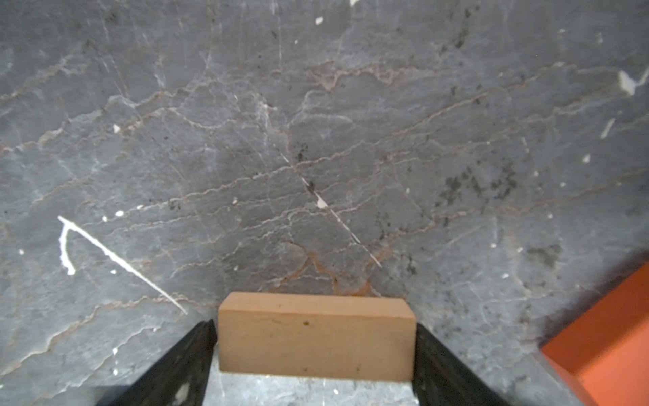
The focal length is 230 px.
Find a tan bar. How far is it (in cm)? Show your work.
Position in the image: (348, 337)
Endpoints: (218, 332), (414, 340)
Apparent size = sqrt((414 - 218)^2 + (340 - 332)^2) = 196 px
Physical size ≈ 7.3 cm
Distance = focal length * physical size / apparent size = 230 * 7.3 / 196 = 8.6 cm
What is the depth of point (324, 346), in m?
0.084
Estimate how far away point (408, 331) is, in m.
0.083
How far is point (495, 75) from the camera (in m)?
0.090
